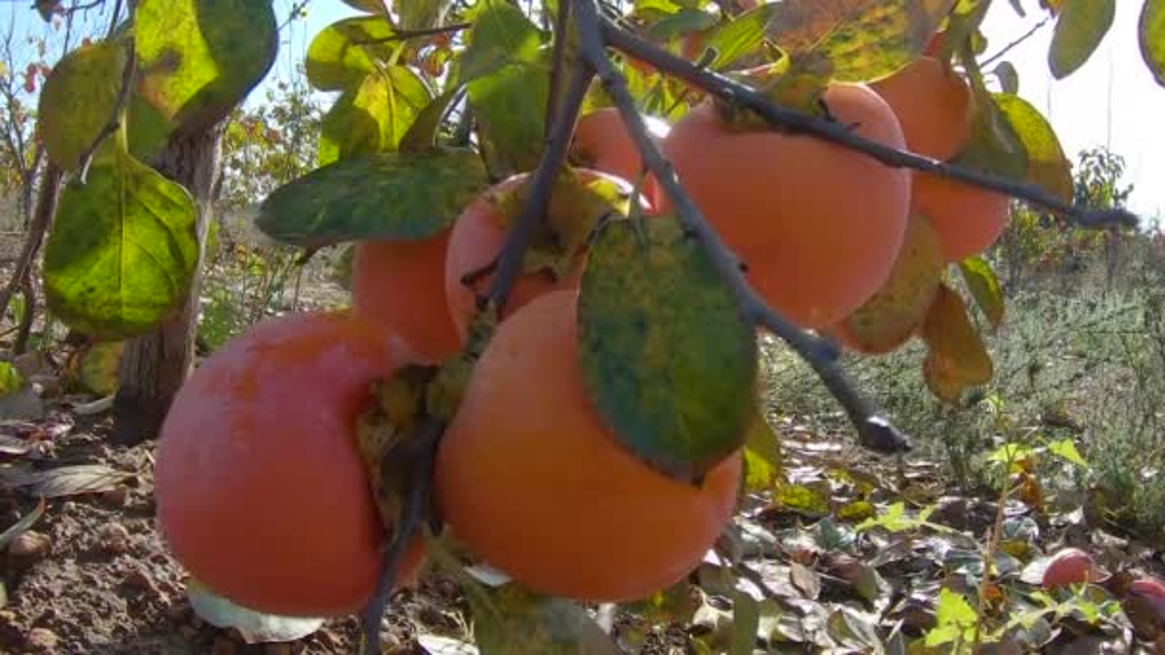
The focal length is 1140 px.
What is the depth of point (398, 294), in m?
0.496
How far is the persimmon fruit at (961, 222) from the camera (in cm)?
56.9
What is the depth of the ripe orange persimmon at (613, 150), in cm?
52.1
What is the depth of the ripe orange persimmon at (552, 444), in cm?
35.7
